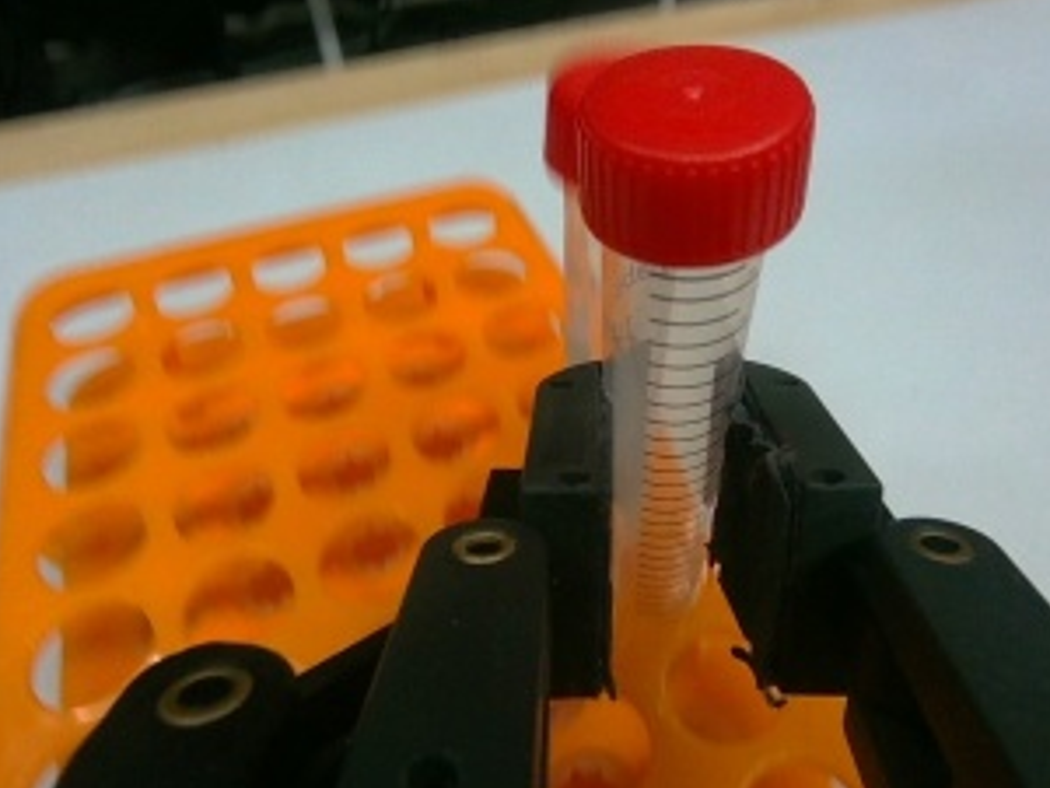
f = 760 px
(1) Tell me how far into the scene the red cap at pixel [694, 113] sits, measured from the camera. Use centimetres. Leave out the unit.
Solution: 5.6
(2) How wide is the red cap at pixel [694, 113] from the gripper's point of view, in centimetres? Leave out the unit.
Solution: 1.7
